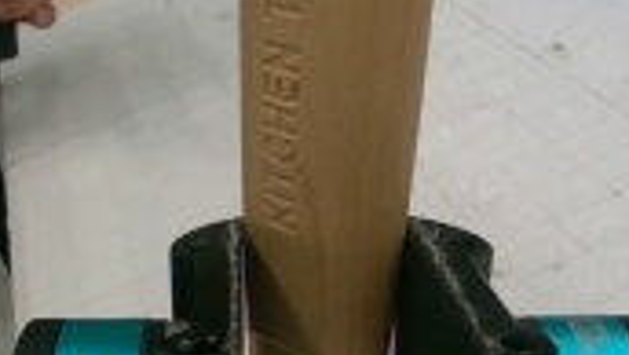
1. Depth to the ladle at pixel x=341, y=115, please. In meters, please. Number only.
0.090
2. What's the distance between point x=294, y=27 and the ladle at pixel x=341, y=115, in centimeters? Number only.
1.1
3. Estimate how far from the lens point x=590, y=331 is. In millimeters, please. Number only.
78
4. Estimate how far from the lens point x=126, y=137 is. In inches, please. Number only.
15.7
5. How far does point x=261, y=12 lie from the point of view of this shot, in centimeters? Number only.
8.9
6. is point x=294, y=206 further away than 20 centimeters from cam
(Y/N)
N.
